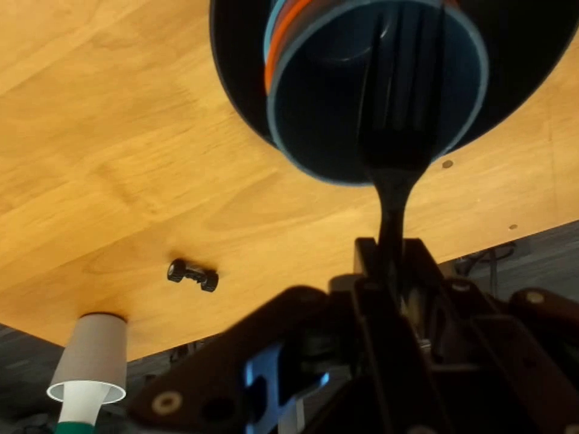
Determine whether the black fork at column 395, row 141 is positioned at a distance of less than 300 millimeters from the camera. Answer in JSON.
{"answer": true}
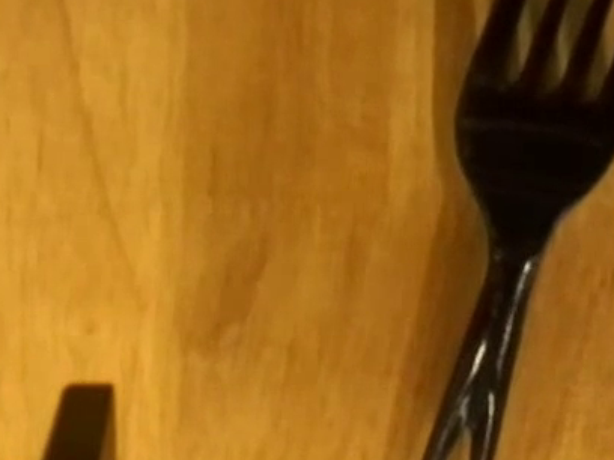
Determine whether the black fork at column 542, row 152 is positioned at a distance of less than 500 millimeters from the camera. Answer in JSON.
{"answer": true}
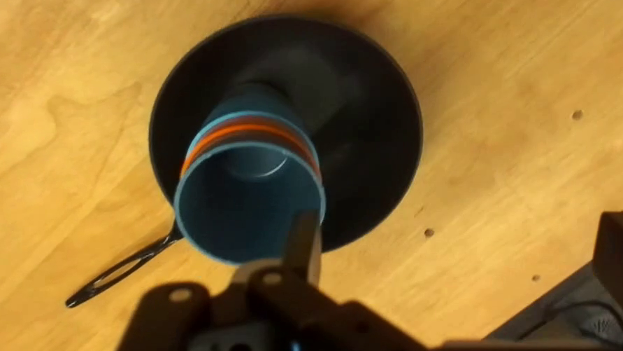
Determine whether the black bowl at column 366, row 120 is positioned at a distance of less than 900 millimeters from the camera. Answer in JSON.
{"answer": true}
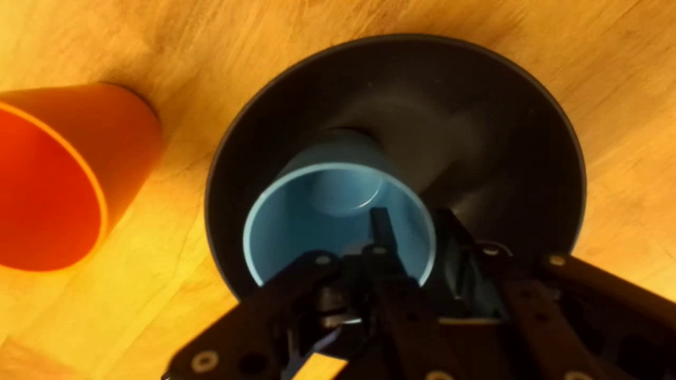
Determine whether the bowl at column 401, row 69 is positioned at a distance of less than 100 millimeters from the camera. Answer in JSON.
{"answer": false}
